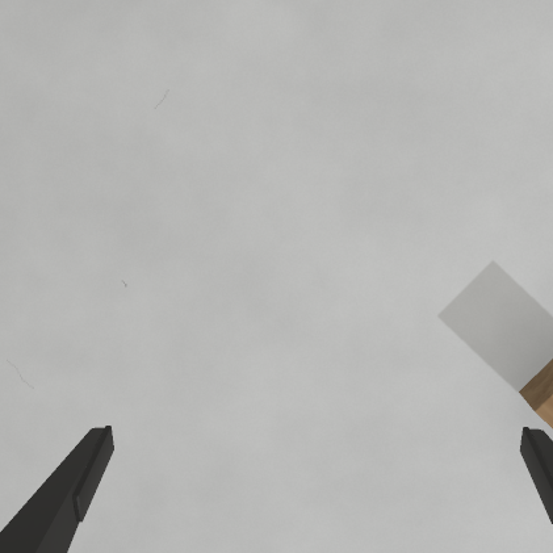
- Quick one: depth of point [373, 511]? Roughly is fine.
- 29 cm.
- How far away from the viewer does point [91, 373] sit? Roughly is fine.
- 30 cm.
- Given 10 cm, is point [273, 226] nearer the camera than that? (yes/no)
- No.
- I'm wondering how far point [91, 373] is from point [41, 480]. Roughly is fine.
- 5 cm.
